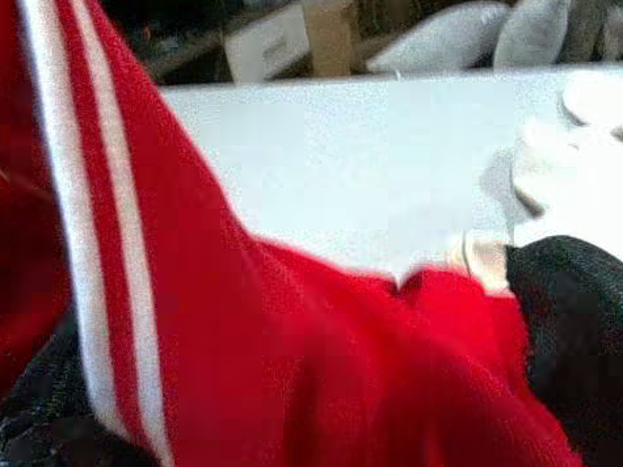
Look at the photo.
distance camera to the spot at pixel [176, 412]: 65 millimetres
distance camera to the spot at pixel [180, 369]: 64 millimetres
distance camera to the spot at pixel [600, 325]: 73 millimetres
